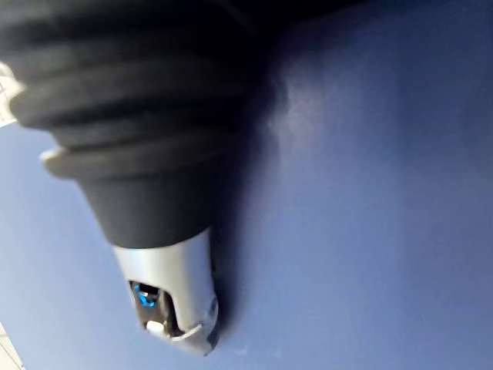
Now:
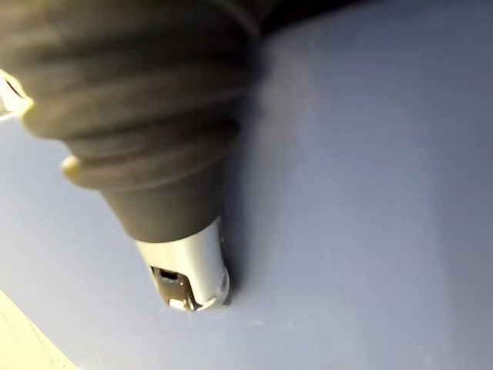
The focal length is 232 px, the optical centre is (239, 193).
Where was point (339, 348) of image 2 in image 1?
out of view
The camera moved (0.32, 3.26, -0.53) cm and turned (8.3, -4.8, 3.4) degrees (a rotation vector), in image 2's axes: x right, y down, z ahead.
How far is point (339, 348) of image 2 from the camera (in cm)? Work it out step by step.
Match in image 1: out of view, so can't triangulate
Depth by eye: about 9.7 cm
